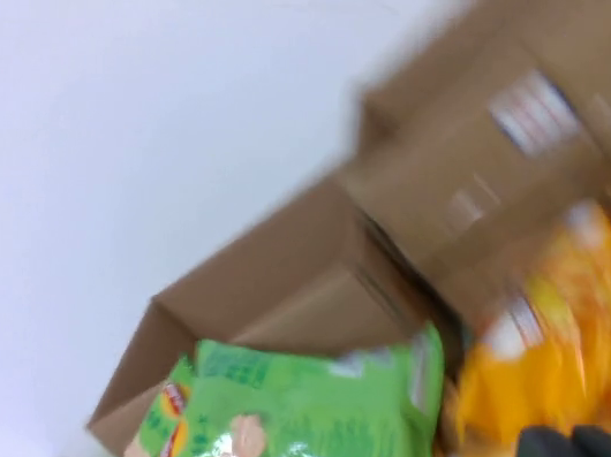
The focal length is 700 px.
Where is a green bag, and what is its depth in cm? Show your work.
Position in the image: (289, 432)
Endpoints: (193, 389), (433, 432)
Span in pixels = √((433 - 193)² + (432 - 389)²) = 244 px
Real span ≈ 16.8 cm
Depth = focal length × real span / span in pixels = 700 × 16.8 / 244 = 48.2 cm
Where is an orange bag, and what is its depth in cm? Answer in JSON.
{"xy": [566, 345], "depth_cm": 40.3}
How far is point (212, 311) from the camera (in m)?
0.784
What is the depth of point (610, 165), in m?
0.442
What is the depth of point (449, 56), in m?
0.594
